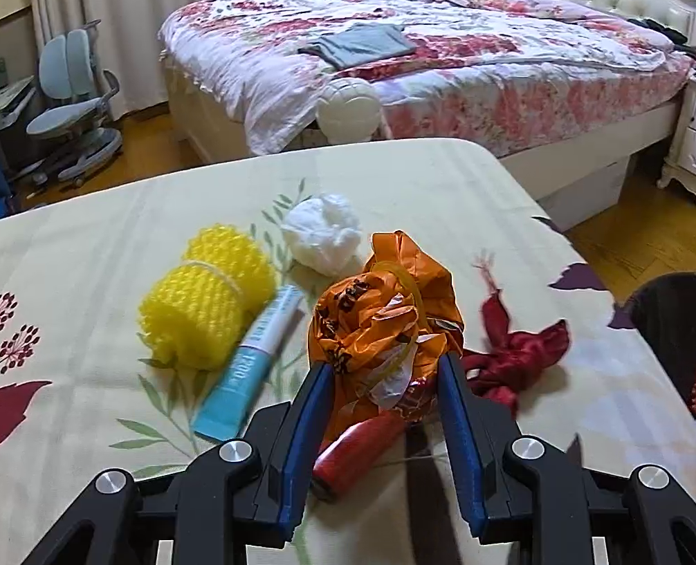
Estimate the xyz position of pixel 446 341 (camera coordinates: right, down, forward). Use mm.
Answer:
(28, 17, 120)

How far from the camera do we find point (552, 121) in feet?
2.825

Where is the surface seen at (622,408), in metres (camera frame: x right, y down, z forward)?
(0.138, 0.066, 0.177)

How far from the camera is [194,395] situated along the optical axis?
0.199 metres

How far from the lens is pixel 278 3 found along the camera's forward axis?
5.622 ft

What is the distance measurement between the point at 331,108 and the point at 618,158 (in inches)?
45.27

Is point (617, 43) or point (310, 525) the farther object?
point (617, 43)

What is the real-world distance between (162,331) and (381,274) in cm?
12.2

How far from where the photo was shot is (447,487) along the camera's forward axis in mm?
159

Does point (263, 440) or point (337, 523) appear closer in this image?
point (263, 440)

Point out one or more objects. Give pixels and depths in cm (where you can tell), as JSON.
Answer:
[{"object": "blue tube", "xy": [253, 364], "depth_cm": 20.1}, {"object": "yellow foam net", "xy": [205, 301]}, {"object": "desk chair", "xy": [69, 112], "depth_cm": 176.4}, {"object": "cream floral cloth", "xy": [32, 285], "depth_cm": 27.5}, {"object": "crumpled orange wrapper", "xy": [381, 324], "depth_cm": 11.7}, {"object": "dark red ribbon", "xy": [517, 355], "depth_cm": 18.6}]

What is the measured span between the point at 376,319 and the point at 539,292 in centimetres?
16.5

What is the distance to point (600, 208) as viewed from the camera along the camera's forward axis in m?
1.352

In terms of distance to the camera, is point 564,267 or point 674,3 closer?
point 564,267

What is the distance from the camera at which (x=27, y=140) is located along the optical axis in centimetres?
197.8

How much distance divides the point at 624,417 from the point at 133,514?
0.210 metres

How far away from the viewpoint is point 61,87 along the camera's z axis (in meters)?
1.812

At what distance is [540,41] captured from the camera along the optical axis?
87.5 cm
